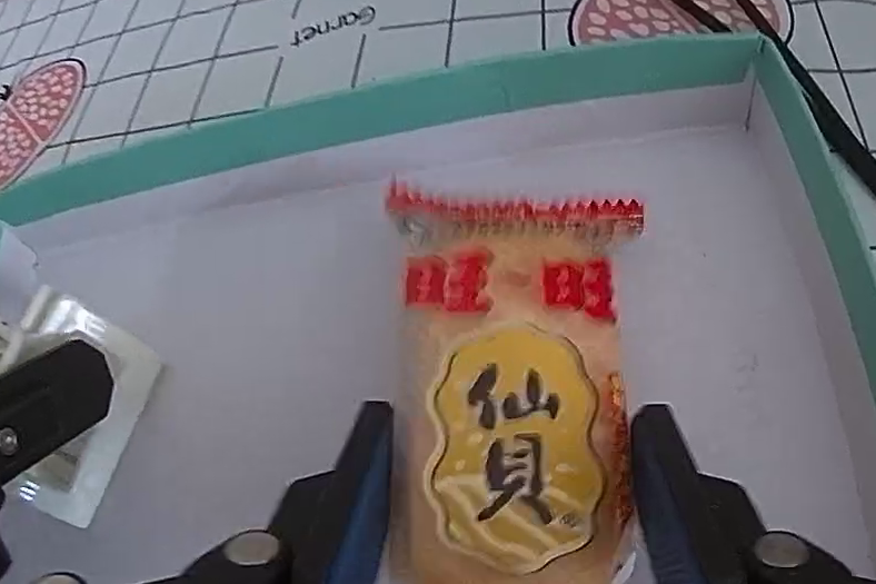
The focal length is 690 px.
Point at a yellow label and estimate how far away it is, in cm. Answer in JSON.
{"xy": [517, 483], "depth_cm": 9.8}
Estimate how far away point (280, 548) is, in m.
0.074
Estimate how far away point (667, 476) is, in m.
0.089
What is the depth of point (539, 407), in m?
0.103
